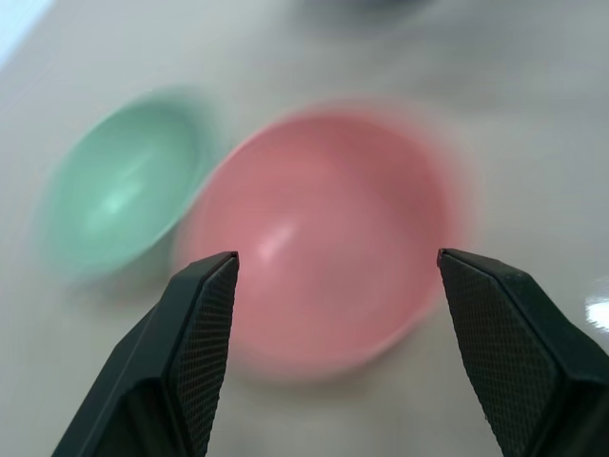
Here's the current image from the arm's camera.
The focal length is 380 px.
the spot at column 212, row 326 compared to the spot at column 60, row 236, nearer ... the spot at column 212, row 326
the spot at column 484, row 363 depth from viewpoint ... 7.8 cm
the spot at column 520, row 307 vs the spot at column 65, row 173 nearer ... the spot at column 520, row 307
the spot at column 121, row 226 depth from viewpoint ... 29.6 cm
